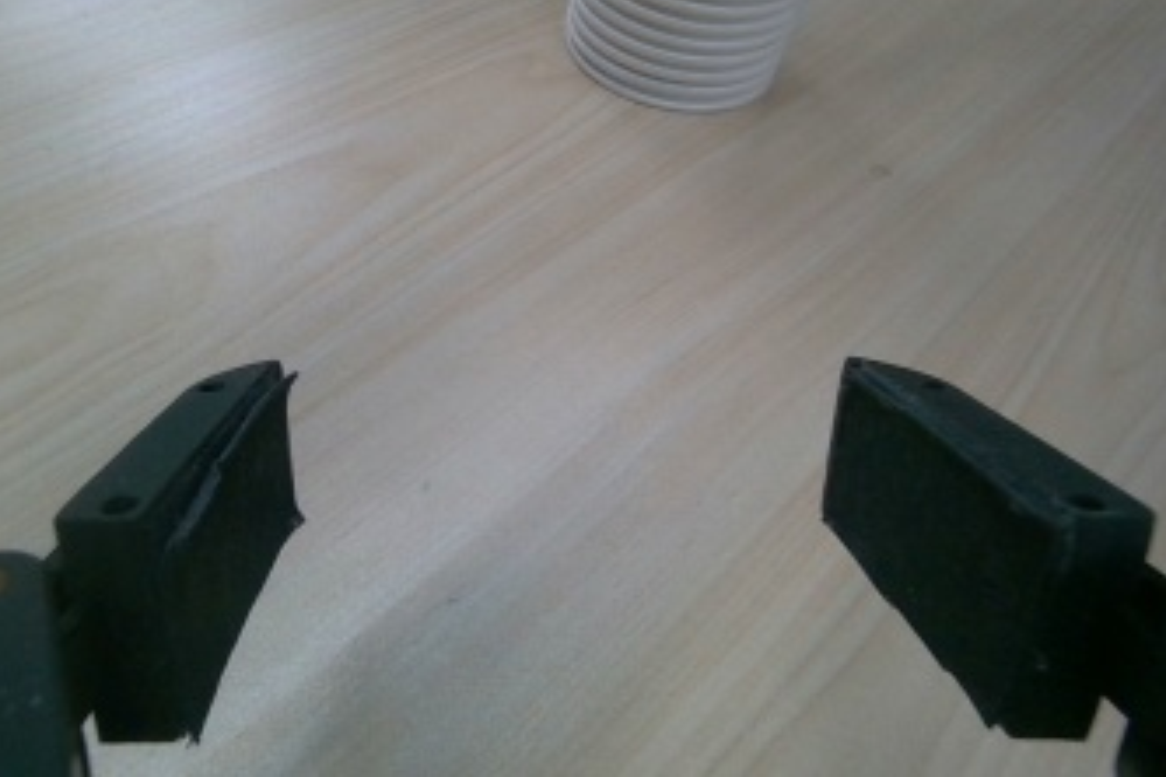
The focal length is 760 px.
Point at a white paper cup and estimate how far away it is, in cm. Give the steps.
Pixel: (684, 1)
Edges: (568, 24), (796, 24)
Apparent size = 796 - 568 = 228 px
True size ≈ 7.0 cm
Depth = focal length · true size / apparent size = 760 · 7.0 / 228 = 23.3 cm
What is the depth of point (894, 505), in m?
0.082
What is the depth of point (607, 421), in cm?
17.3
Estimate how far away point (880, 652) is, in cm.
14.8
